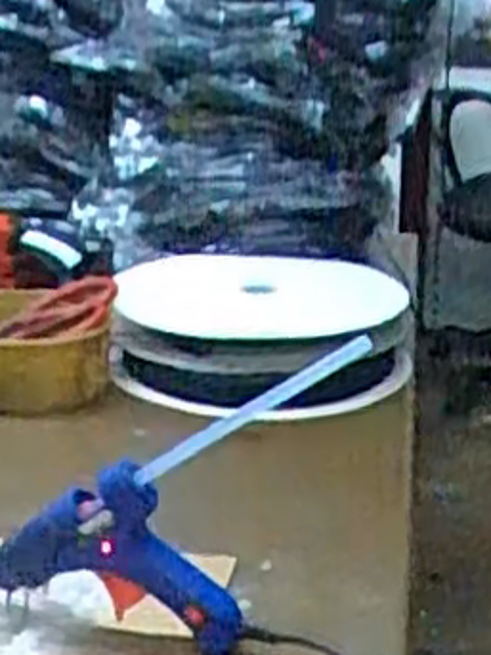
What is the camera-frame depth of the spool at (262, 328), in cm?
105.1
